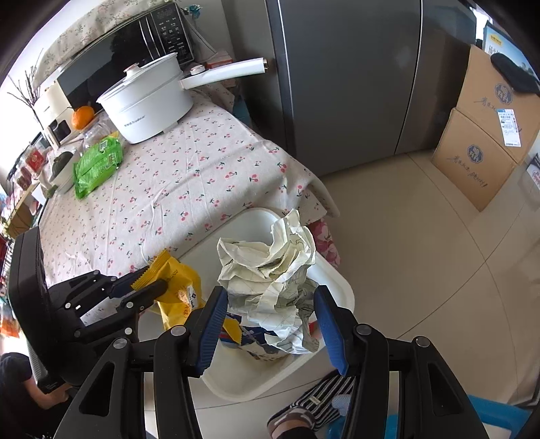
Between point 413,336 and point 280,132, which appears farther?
point 280,132

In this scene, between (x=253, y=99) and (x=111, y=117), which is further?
(x=253, y=99)

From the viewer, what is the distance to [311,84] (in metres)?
0.351

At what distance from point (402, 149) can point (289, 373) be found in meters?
0.810

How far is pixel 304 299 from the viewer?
0.109m

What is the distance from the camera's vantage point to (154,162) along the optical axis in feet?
1.175

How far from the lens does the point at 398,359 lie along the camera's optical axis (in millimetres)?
60

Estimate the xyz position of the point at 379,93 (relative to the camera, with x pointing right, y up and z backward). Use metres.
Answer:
(0.286, 0.384, -0.399)

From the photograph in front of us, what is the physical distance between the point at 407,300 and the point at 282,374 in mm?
426

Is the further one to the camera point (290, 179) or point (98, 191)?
point (98, 191)

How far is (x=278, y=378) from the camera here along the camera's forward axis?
0.658 ft

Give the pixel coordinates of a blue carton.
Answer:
(250, 337)

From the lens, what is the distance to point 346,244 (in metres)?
0.547

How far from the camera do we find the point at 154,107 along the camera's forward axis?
341mm

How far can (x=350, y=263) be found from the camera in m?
0.521

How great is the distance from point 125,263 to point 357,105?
60.0cm

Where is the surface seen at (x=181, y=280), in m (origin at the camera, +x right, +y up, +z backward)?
(-0.088, -0.042, -0.189)

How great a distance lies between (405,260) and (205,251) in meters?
0.519
